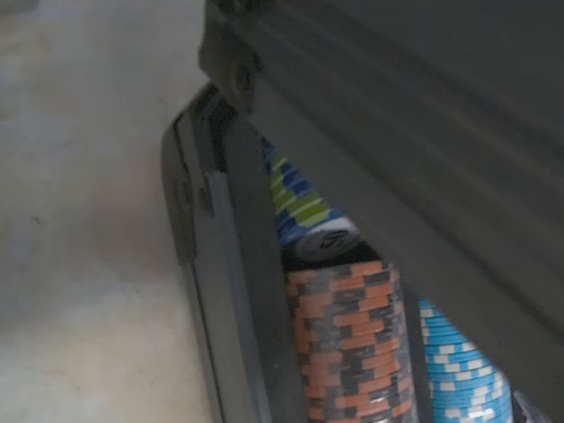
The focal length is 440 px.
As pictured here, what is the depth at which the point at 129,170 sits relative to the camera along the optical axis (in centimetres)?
16.5

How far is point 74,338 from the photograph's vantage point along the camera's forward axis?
152mm

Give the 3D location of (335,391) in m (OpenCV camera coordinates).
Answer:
(0.015, 0.049, 0.121)

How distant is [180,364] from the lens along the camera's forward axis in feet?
0.54

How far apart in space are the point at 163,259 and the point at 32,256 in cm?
3.5

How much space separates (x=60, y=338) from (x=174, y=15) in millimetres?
107

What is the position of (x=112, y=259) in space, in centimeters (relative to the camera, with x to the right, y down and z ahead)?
(-5.2, 1.6, 15.9)

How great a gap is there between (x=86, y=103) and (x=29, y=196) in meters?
0.03

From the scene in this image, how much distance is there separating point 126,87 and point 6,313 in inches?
2.89

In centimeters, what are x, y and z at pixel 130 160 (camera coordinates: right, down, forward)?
(-4.6, -1.4, 16.6)

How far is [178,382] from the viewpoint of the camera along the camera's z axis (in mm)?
163

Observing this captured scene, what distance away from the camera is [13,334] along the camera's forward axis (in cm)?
14.6

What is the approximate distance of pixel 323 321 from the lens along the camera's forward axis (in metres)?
0.12

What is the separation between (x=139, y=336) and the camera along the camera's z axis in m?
0.16

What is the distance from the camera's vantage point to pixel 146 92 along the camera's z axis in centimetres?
17.0

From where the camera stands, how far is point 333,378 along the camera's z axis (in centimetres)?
12.2
